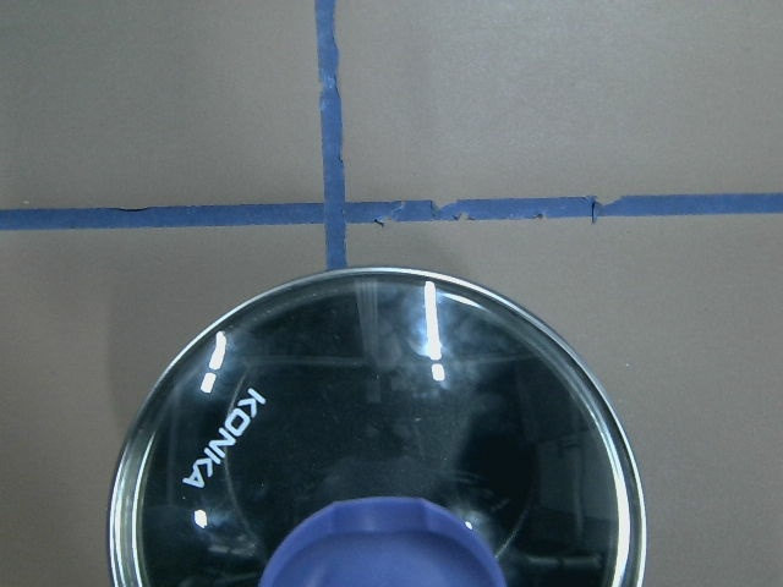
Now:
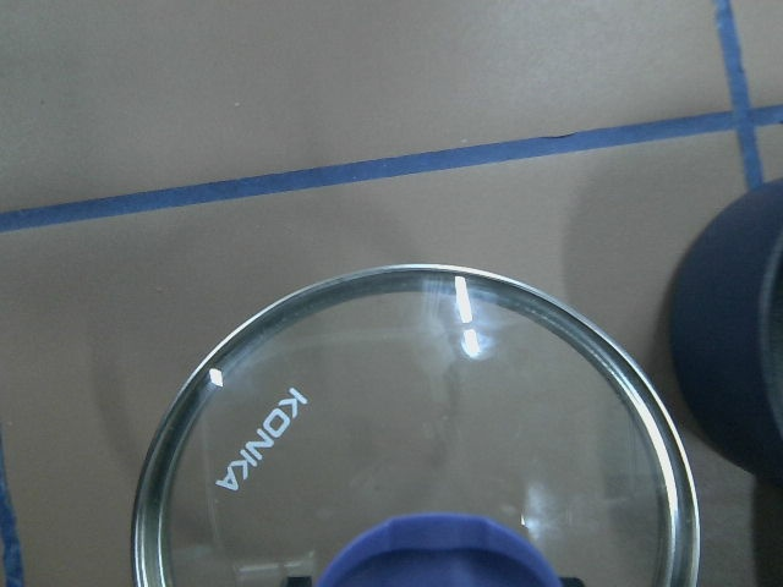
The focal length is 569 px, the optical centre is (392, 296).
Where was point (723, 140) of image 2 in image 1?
[310, 233]
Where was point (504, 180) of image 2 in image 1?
[66, 250]
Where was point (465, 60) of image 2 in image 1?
[38, 115]
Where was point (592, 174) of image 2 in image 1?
[162, 254]
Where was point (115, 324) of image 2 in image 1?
out of view
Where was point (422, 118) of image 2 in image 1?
out of view
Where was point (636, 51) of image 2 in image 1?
[227, 126]
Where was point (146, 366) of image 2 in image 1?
out of view
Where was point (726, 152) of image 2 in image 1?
[310, 247]
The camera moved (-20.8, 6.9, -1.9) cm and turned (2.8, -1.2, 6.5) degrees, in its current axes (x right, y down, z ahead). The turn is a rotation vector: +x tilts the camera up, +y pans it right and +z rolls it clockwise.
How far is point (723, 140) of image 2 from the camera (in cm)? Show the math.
Same point in image 1: (310, 233)
Lens distortion: small
With the camera's turn undone = (310, 233) rotated by (-2.8, 1.2, -6.5) degrees = (317, 270)
Shift in x = 317 − 723 = -406 px
Pixels from centre = 317 − 392 = -75 px
Depth = (focal length × move right − pixels from centre × move ahead) / shift = (569 × (-20.8) − (-75) × (-1.9)) / (-406) = (-11835.2 − 142.5) / (-406) = -11977.7 / (-406) = 29.5 cm
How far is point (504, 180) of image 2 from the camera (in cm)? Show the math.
Same point in image 1: (66, 250)
Lens distortion: small
With the camera's turn undone = (66, 250) rotated by (-2.8, 1.2, -6.5) degrees = (80, 314)
Shift in x = 80 − 504 = -424 px
Pixels from centre = 80 − 392 = -312 px
Depth = (focal length × move right − pixels from centre × move ahead) / shift = (569 × (-20.8) − (-312) × (-1.9)) / (-424) = (-11835.2 − 592.8) / (-424) = -12428 / (-424) = 29.3 cm
